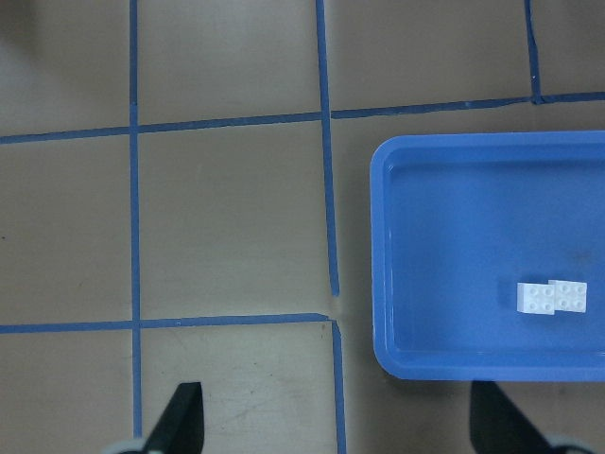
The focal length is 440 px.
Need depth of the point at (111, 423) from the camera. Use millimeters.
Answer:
524
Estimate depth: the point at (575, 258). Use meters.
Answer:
0.491
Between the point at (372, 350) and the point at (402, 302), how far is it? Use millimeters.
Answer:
65
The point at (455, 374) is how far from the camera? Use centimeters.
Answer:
46.6
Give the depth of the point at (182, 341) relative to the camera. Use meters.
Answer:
0.525
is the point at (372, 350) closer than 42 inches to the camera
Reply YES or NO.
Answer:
YES
